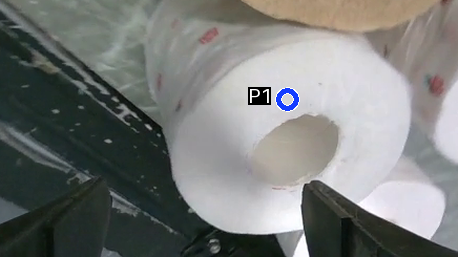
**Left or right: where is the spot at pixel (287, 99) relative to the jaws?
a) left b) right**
b)

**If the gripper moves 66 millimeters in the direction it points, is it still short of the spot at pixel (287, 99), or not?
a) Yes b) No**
b)

